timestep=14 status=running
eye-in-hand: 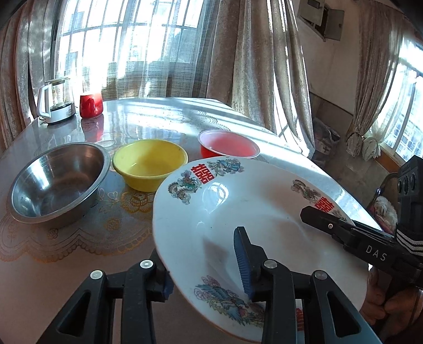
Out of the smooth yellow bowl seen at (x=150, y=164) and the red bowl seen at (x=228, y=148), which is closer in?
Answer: the smooth yellow bowl
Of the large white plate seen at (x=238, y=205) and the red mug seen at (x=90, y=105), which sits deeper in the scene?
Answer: the red mug
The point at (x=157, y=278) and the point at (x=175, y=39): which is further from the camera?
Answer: the point at (x=175, y=39)
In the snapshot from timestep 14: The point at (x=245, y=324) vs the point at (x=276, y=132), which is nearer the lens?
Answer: the point at (x=245, y=324)
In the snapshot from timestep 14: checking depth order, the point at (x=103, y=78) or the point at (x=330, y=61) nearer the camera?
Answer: the point at (x=103, y=78)
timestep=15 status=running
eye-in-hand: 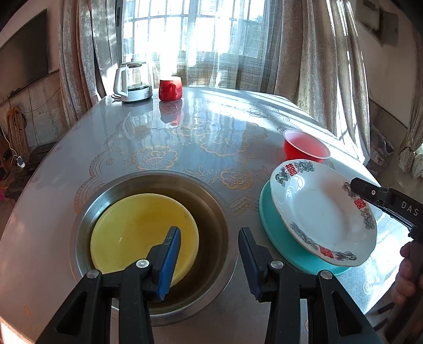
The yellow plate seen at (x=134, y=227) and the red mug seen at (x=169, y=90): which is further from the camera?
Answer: the red mug
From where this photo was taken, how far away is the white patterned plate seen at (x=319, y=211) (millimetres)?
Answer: 223 mm
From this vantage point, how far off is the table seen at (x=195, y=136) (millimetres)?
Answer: 397 mm
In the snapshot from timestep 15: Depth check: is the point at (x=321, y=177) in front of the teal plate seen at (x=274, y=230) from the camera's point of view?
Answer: no
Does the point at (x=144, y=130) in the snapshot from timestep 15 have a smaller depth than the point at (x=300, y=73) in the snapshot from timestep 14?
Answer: yes
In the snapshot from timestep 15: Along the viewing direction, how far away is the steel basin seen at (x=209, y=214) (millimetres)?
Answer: 187 mm
